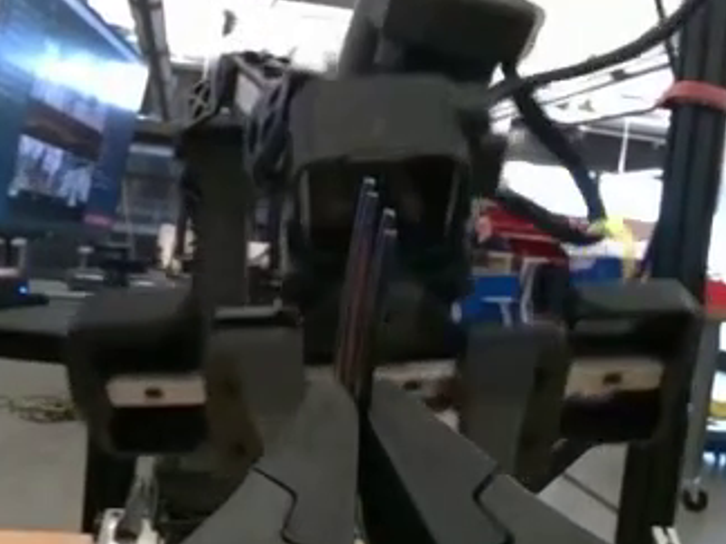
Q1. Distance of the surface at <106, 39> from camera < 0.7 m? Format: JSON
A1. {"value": false}

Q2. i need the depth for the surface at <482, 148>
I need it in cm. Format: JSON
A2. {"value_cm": 21.9}

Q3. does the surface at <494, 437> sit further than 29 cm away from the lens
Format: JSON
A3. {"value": false}

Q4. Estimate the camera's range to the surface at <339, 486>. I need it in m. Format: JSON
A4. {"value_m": 0.070}

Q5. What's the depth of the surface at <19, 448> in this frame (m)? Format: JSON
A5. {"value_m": 3.036}

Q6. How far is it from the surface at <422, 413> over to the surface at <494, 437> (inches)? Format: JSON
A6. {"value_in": 5.1}

